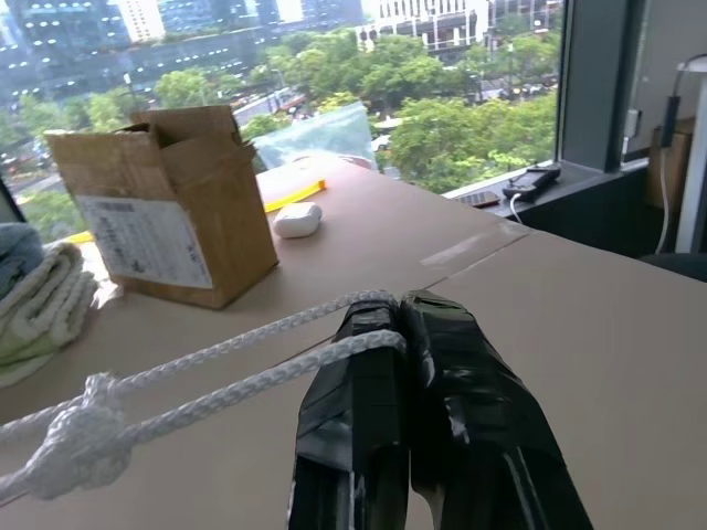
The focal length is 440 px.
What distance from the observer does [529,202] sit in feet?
3.139

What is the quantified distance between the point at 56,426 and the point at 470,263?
0.302 metres

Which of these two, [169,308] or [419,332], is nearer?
[419,332]

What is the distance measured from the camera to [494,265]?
330 millimetres

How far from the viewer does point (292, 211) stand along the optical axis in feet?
1.484

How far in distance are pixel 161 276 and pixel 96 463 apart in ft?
0.997

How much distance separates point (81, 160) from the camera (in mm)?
327

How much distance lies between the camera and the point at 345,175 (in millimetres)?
601

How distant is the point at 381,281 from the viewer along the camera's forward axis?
0.340m

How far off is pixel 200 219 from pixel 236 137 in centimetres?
7.9

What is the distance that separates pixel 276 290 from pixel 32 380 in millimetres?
183

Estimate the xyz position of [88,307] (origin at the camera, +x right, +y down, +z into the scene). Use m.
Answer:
(-0.223, 0.034, 0.369)

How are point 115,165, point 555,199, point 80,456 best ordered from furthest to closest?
point 555,199 > point 115,165 > point 80,456

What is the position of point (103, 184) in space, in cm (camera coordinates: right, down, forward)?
(-18.8, -6.4, 32.9)

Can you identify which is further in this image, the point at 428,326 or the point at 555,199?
the point at 555,199

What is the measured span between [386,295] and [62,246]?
15.71 inches

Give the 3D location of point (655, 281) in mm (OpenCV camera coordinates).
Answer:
(202, 8, 283)

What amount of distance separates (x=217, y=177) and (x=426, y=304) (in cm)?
28.5

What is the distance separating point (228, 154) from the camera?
0.342m

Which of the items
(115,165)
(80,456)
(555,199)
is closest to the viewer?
(80,456)

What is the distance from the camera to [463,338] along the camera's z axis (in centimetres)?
7.0

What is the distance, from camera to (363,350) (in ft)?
0.224
